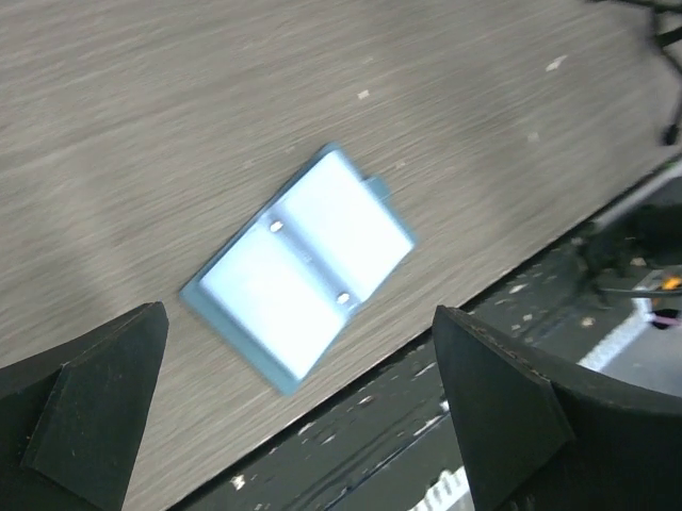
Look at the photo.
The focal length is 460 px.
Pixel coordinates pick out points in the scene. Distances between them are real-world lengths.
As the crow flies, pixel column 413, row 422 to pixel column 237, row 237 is 200 millimeters.
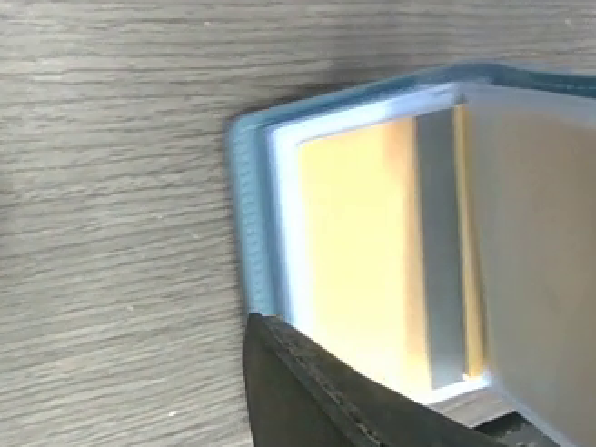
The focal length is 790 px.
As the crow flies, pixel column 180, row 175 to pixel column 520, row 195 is 91 millimeters.
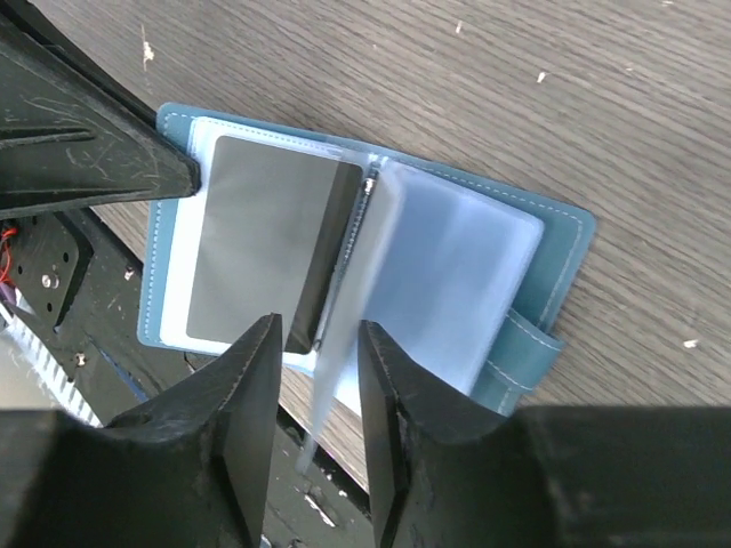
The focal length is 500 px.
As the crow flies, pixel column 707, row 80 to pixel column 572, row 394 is 102 millimeters.
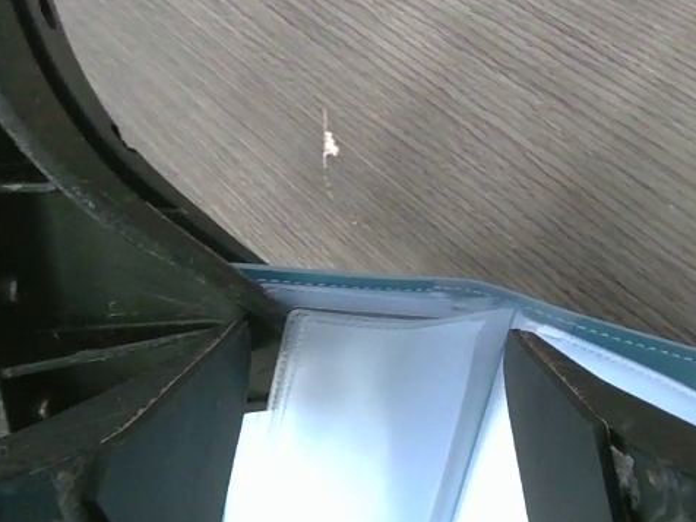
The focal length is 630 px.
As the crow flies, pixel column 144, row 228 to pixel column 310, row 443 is 70 millimeters.
